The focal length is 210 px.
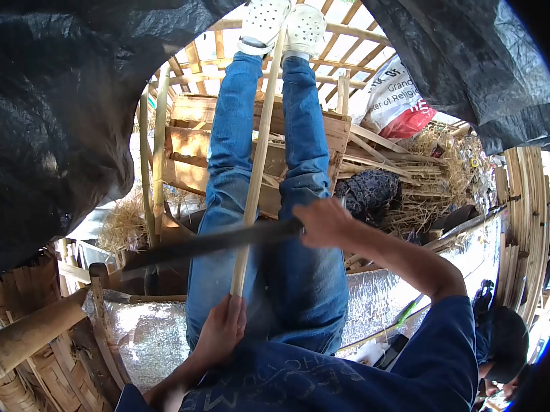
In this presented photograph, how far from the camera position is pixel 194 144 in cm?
63.5

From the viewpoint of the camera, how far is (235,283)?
1.025 ft

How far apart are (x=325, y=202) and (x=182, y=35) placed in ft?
1.902

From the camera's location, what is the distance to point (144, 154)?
1.919 ft

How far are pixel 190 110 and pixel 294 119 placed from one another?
0.364 meters

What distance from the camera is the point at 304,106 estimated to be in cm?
48.5

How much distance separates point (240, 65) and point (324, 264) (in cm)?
50.1

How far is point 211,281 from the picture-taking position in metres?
0.347

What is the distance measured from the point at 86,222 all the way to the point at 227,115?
976mm

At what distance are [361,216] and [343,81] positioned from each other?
0.555 m

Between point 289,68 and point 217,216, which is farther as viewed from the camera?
point 289,68

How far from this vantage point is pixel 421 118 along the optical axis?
71.5 centimetres

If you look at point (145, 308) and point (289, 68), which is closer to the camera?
point (145, 308)

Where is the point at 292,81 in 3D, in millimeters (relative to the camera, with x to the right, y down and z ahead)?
(54, -337, 502)

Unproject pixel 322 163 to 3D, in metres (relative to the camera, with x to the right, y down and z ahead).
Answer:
(0.110, -0.098, 0.474)

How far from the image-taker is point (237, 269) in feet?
1.048

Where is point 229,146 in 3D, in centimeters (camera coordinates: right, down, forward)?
(-9.4, -12.7, 43.0)

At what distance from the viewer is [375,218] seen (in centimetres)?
87.8

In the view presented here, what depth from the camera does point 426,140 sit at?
1042 mm

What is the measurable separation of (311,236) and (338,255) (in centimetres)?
11.1
